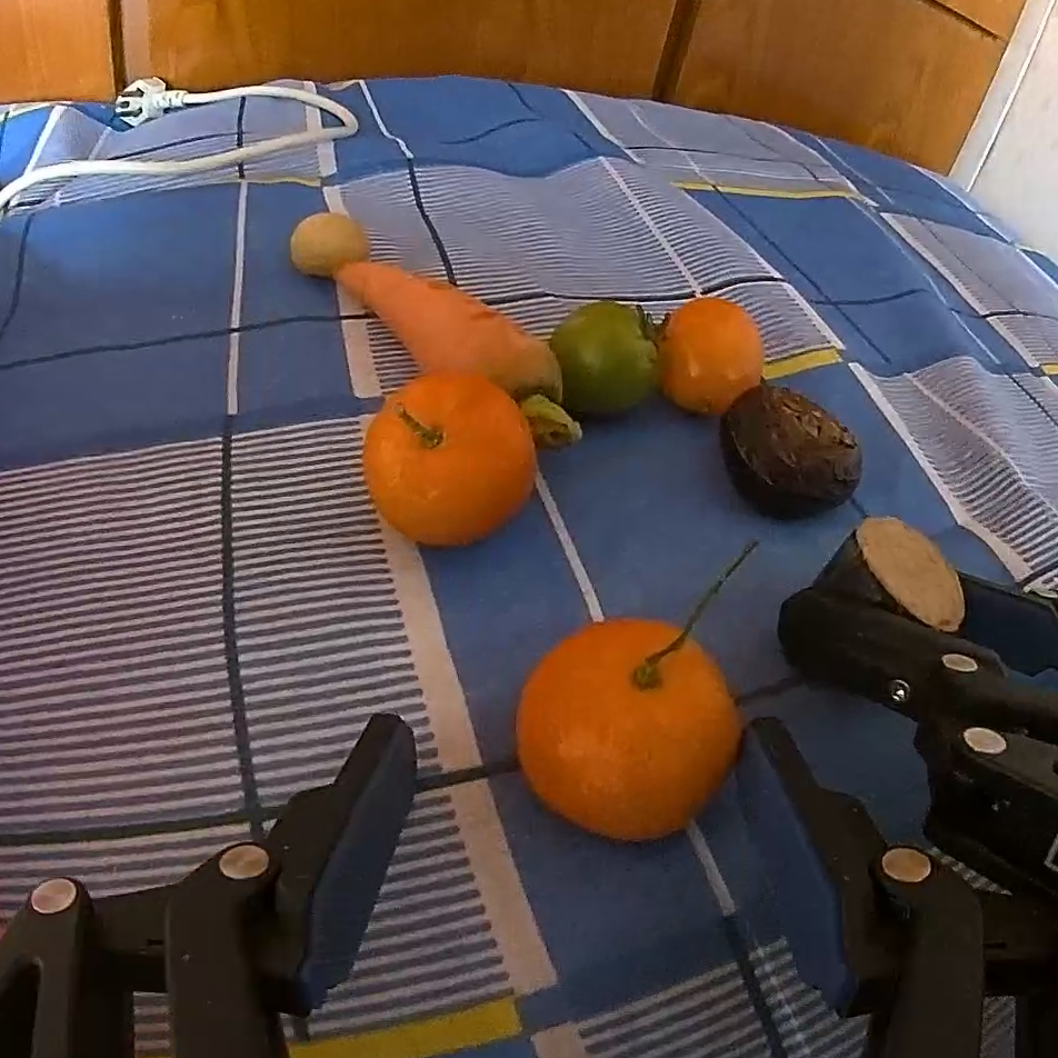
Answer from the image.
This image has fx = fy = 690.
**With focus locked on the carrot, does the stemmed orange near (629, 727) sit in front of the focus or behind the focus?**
in front of the focus

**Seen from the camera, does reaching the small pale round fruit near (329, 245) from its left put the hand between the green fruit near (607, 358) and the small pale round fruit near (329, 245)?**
no

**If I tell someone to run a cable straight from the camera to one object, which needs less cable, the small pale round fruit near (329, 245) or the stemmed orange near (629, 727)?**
the stemmed orange

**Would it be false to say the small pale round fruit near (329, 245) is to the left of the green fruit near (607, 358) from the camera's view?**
no

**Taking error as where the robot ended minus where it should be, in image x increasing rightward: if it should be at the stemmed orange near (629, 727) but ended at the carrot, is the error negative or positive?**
negative

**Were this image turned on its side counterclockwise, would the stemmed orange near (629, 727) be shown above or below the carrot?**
above

